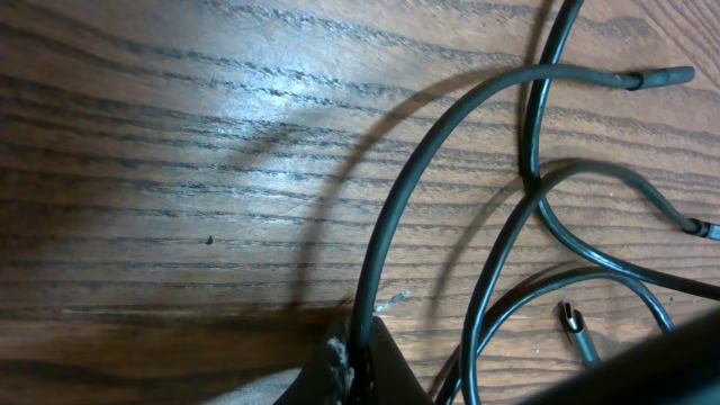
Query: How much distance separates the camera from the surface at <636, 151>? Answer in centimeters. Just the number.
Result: 15.0
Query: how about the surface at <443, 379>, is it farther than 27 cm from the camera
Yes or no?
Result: No
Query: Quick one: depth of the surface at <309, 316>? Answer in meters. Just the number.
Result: 0.091
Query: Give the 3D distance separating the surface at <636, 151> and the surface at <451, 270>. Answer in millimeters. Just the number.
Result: 103
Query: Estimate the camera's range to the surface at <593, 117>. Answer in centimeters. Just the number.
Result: 13.1
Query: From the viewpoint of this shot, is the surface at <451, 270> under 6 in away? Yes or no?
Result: Yes
